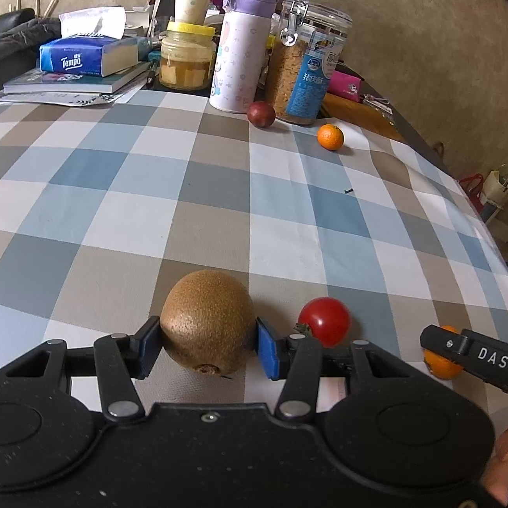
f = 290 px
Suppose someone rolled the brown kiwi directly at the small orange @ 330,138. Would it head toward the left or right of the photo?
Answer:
right
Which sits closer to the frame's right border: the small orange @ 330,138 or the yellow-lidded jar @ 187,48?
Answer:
the small orange
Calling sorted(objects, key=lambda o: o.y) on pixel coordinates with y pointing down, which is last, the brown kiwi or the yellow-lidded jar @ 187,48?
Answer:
the brown kiwi
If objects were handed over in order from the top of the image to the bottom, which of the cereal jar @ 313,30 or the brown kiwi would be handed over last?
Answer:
the brown kiwi
